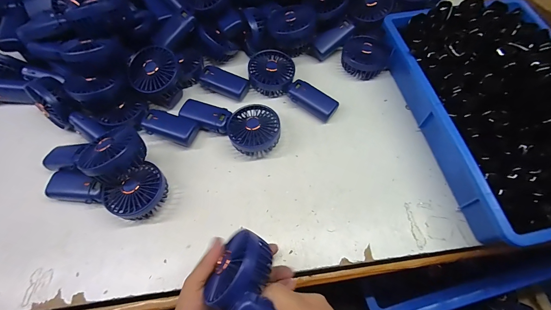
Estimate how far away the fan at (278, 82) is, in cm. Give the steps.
Edges: (251, 56), (330, 117)
Actual size: about 18.5 cm
Size in the image = sqrt((330 - 251)^2 + (117 - 56)^2) = 100 px
Focal length: about 290 px
Distance from the camera = focal length * actual size / size in the image = 290 * 18.5 / 100 = 53.6 cm
